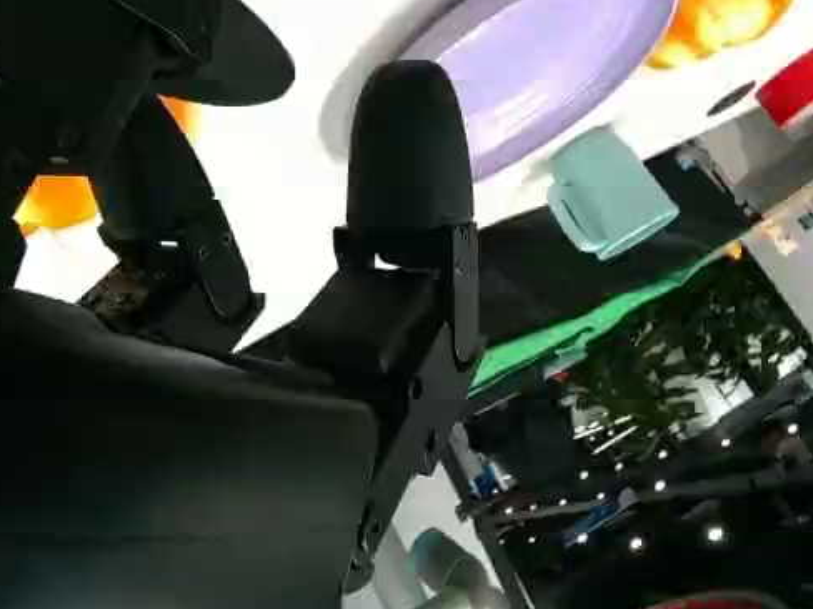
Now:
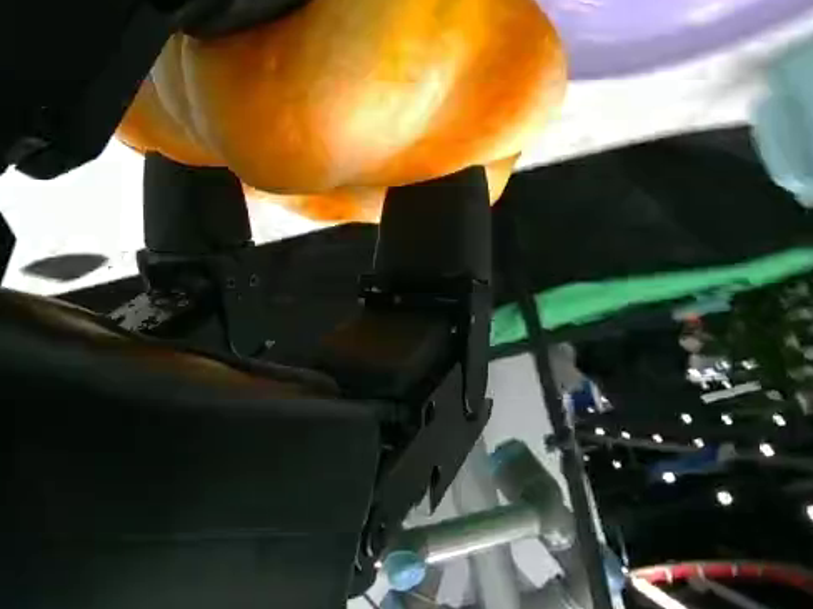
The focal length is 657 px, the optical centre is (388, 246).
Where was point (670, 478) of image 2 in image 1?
[583, 537]
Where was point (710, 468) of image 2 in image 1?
[616, 518]
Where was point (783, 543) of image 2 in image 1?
[697, 575]
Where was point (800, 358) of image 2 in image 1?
[663, 390]
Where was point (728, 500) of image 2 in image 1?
[639, 544]
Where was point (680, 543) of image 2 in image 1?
[607, 601]
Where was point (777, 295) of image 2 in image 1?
[627, 336]
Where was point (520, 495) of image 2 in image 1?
[445, 582]
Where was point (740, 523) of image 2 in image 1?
[656, 563]
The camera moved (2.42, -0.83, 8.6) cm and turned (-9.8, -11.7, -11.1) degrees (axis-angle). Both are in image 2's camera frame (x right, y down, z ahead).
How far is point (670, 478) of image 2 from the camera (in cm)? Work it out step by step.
Same point in image 1: (583, 537)
Lens distortion: small
With the camera's turn undone = (583, 537) rotated by (9.8, 11.7, 11.1) degrees = (669, 472)
Shift in y = 472 - 478 = -6 px, too small to triangulate
Estimated depth ~ 467.5 cm
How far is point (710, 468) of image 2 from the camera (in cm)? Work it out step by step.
Same point in image 1: (616, 518)
Lens distortion: small
With the camera's turn undone = (616, 518) rotated by (9.8, 11.7, 11.1) degrees = (709, 463)
Shift in y = 463 - 468 = -5 px, too small to triangulate
Estimated depth ~ 462.6 cm
